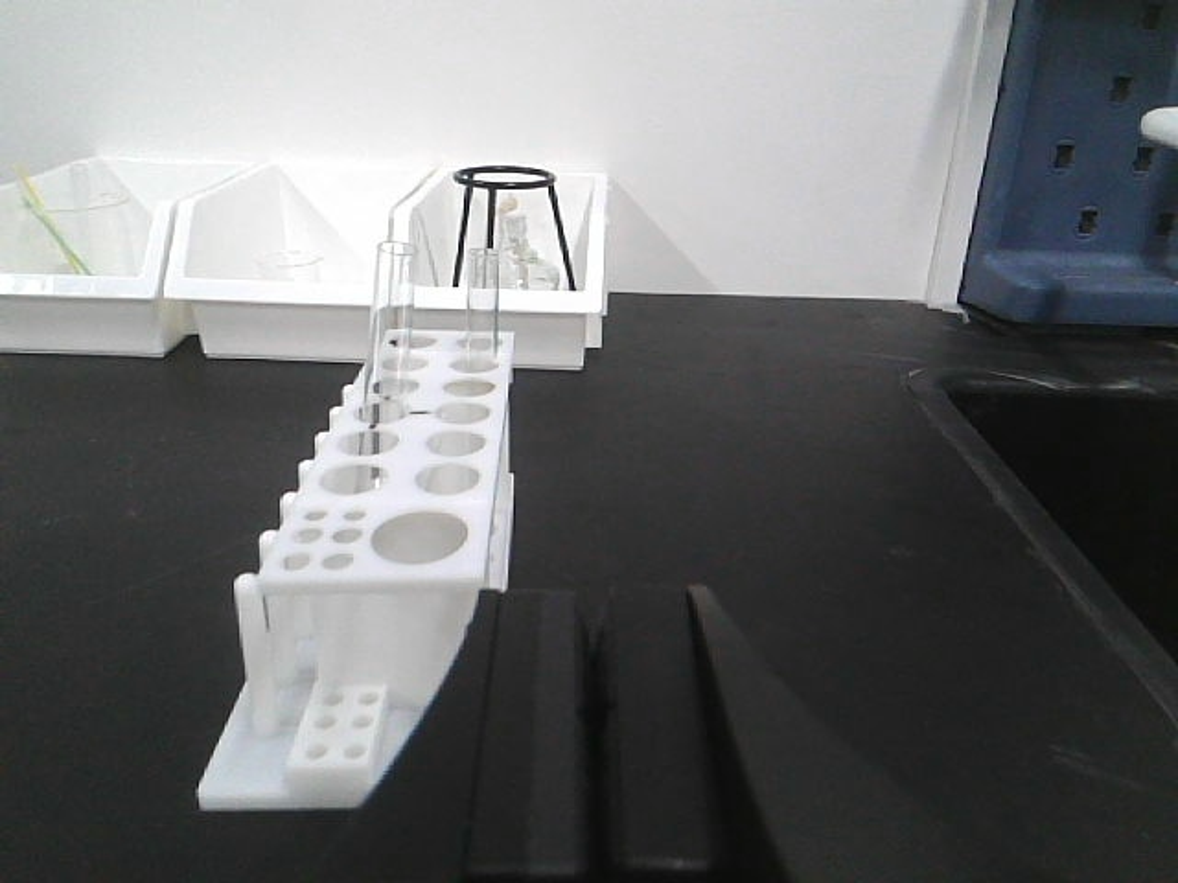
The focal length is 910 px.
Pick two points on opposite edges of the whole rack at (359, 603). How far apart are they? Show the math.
Actual span ≈ 24.2 cm
Opposite edges: (246, 808), (508, 334)
Span in the image = √((508 − 246)² + (808 − 334)²) = 542 px
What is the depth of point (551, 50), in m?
0.787
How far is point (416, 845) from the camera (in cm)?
6.8
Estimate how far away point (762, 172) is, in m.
0.825
